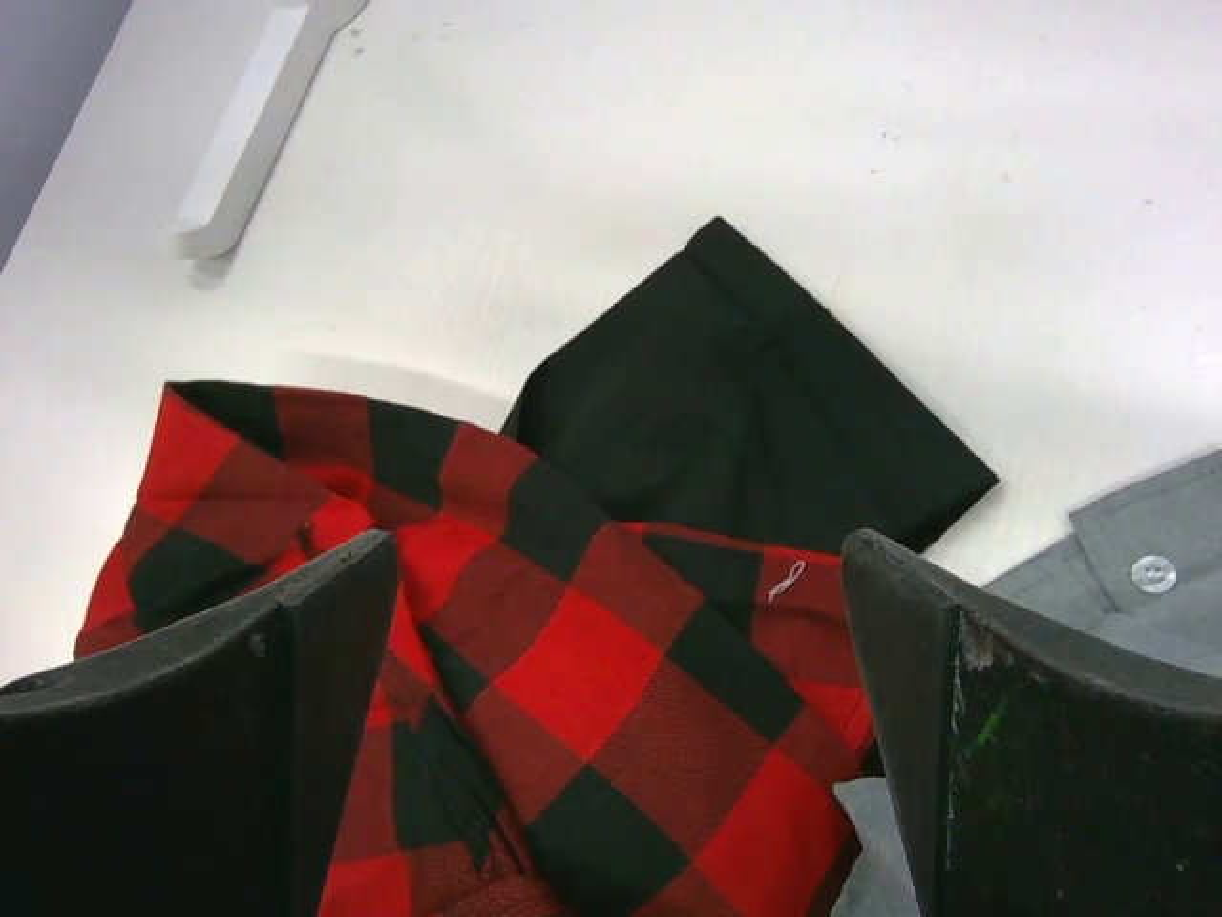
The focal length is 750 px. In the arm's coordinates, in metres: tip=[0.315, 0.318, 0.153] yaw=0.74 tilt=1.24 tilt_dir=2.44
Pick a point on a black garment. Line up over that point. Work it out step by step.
Black garment: at (764, 402)
Going straight down, the gripper lands at: (726, 606)
Gap right in the image ≈ 0.012 m
Gap up in the image ≈ 0.074 m
Image right, in the arm's axes = (cos(yaw), sin(yaw)) = (cos(0.74), sin(0.74)) = (0.738, 0.674)
Image up, in the arm's axes = (-sin(yaw), cos(yaw)) = (-0.674, 0.738)
Move = gap right × image right + gap up × image up = 0.012 × (0.738, 0.674) + 0.074 × (-0.674, 0.738) = (-0.041, 0.063) m
Goal = tip + move = (0.315, 0.318) + (-0.041, 0.063) = (0.274, 0.381) m
Distance to move = √((-0.041)² + 0.063²) = 0.075 m
Lined up before the move (within 0.02 m)? 0.075 ≥ 0.02, so no
